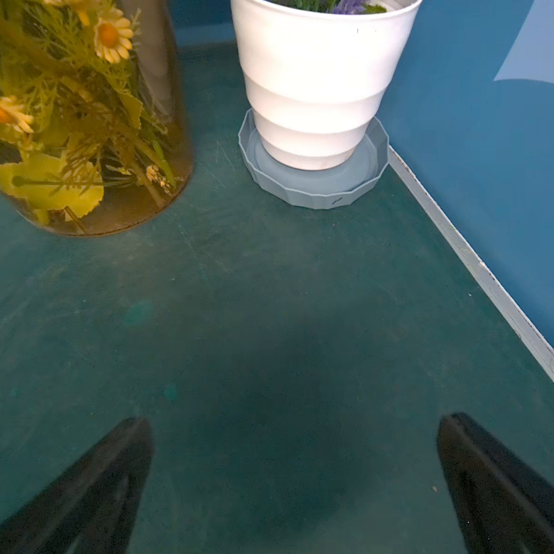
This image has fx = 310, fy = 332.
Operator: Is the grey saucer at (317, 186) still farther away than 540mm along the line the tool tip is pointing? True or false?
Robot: false
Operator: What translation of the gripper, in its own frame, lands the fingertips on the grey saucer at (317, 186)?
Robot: right by 21mm, up by 27mm, forward by 217mm
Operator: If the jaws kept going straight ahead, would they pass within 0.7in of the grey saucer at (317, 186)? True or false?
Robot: false
